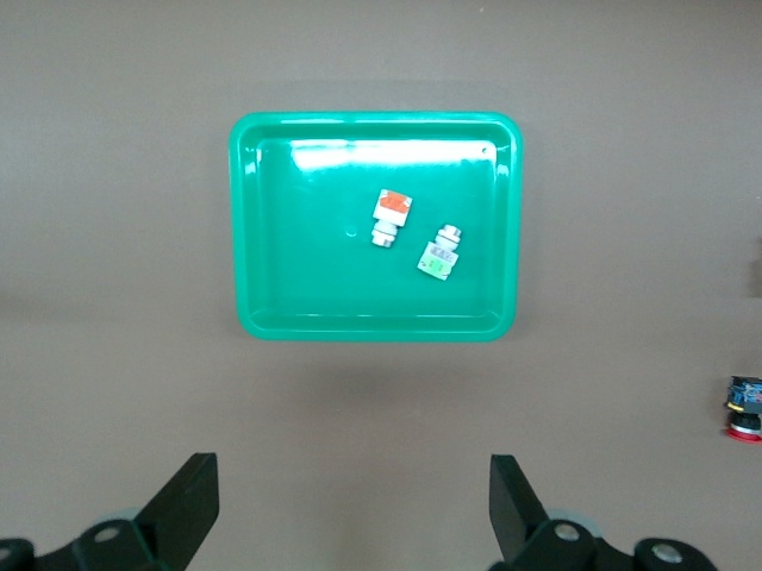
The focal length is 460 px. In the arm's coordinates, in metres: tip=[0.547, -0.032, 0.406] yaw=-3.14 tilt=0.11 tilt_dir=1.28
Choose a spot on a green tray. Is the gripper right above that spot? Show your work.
Green tray: at (311, 173)
Where the gripper would land: (386, 277)
Error right in the image ≈ -0.088 m
Error up in the image ≈ 0.127 m
Image right, in the arm's axes = (cos(yaw), sin(yaw)) = (cos(-3.14), sin(-3.14)) = (-1.000, -0.002)
Image up, in the arm's axes = (-sin(yaw), cos(yaw)) = (0.002, -1.000)
Move = error right × image right + error up × image up = -0.088 × (-1.000, -0.002) + 0.127 × (0.002, -1.000) = (0.088, -0.127) m
New position = tip + move = (0.547, -0.032) + (0.088, -0.127) = (0.635, -0.159) m
Length of the move = √(0.088² + (-0.127)²) = 0.155 m
Lined up (within 0.02 m)? 0.155 ≥ 0.02, so no
